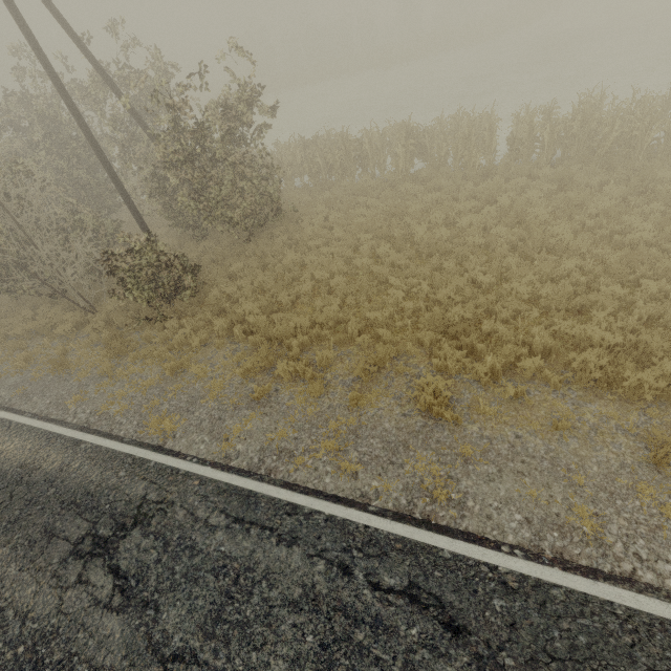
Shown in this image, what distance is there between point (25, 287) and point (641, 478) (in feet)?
58.7

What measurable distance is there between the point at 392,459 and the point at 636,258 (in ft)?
24.1

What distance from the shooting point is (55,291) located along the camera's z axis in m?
12.7

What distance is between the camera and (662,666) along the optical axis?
362 centimetres

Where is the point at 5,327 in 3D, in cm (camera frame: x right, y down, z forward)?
(-1260, -30, 1282)

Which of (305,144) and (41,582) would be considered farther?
(305,144)

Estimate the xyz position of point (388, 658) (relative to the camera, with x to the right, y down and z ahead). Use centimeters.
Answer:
(65, 397, 412)

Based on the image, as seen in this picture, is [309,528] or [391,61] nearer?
[309,528]

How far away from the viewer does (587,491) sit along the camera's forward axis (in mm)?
5031

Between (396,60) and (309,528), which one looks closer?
(309,528)

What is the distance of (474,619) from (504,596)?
0.49 metres

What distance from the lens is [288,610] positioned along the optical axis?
4.68 m

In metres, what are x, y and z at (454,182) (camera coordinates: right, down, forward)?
(4.43, -5.68, 12.49)

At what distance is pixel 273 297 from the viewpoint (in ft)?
34.9

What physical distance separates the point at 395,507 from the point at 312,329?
5.13 meters

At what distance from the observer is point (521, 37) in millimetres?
30953

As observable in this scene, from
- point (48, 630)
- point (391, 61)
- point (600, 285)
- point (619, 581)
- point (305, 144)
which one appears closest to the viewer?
point (619, 581)

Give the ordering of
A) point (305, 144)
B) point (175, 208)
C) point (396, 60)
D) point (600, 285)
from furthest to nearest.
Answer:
point (396, 60)
point (305, 144)
point (175, 208)
point (600, 285)

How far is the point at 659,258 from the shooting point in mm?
7406

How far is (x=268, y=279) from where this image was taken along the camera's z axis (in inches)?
434

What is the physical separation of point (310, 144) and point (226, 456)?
1633 cm

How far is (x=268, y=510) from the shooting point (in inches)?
228
